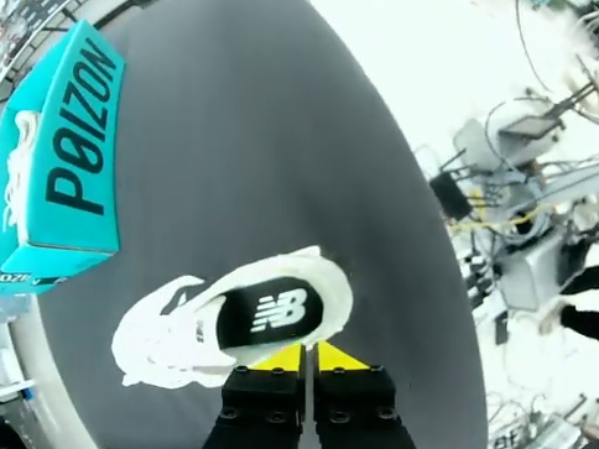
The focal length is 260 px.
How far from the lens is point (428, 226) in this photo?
0.275m

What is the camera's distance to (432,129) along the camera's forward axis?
1.078 meters

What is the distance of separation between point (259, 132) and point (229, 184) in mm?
74

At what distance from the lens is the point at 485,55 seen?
117.0 centimetres

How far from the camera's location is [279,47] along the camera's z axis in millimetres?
333

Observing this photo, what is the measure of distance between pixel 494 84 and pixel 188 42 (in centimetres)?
169.3

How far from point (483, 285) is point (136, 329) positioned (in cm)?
105.8

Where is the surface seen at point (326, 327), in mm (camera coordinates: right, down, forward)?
(18, 71, 170)

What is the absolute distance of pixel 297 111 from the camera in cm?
30.9

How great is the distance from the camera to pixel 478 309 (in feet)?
2.648

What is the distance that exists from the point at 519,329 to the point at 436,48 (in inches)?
65.92

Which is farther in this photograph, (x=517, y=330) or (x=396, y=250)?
(x=517, y=330)

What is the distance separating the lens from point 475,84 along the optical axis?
3.691ft

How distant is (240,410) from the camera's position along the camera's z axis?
0.223 feet

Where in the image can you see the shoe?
[181, 335]

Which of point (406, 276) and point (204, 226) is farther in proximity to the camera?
point (204, 226)

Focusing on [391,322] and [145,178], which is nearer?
[391,322]

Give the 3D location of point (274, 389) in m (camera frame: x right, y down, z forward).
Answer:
(-0.009, 0.054, 0.074)
